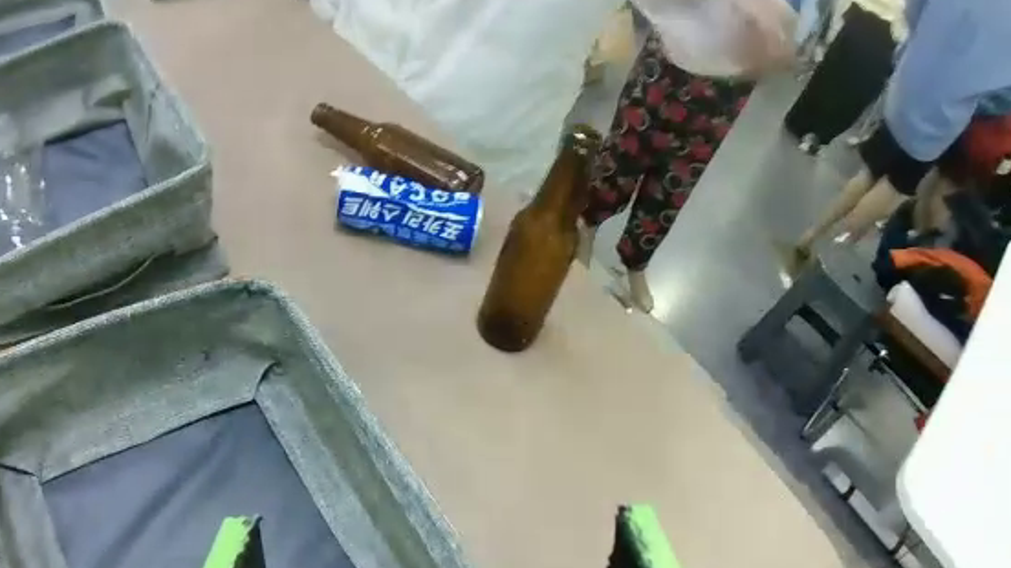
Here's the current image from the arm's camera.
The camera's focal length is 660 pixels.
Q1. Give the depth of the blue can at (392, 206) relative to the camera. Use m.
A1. ~0.563 m

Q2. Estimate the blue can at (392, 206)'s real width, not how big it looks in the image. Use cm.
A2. ~5.6 cm

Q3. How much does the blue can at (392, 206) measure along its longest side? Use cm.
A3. ~12.1 cm

